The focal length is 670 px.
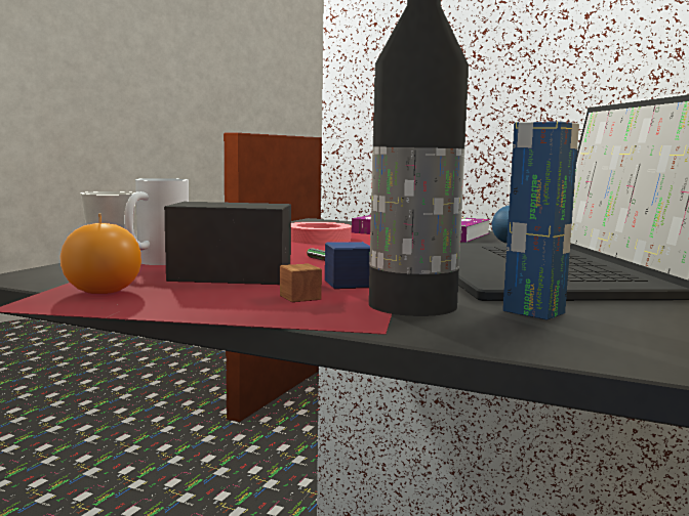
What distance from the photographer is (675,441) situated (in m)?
1.312

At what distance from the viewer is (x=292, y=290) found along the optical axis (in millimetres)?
662

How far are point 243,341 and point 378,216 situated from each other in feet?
0.557

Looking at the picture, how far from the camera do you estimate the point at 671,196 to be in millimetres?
773

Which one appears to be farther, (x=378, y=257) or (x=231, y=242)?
(x=231, y=242)

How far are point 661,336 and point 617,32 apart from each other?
88.1 cm

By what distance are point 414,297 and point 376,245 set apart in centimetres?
6.2

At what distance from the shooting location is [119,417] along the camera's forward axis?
2.568 m

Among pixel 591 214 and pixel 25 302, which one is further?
pixel 591 214

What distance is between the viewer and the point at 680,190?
75.7 cm

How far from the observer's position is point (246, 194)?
8.014 ft

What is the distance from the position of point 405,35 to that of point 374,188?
141 mm

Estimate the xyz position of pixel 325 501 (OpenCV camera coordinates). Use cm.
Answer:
(-4.8, 61.3, 167.5)

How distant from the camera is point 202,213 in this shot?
0.741 m

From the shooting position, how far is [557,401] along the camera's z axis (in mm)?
482

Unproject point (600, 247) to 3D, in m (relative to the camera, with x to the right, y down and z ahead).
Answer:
(0.352, -0.015, 0.912)

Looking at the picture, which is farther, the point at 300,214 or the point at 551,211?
the point at 300,214
